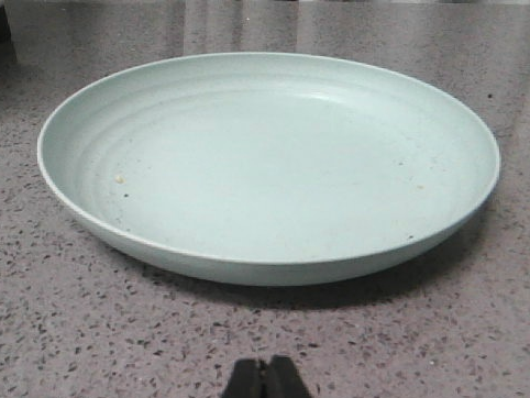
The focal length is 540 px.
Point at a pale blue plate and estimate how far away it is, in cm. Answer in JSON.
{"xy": [265, 169], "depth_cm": 26.2}
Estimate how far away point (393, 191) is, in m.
0.25
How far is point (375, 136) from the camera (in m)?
0.29
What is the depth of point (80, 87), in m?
0.34
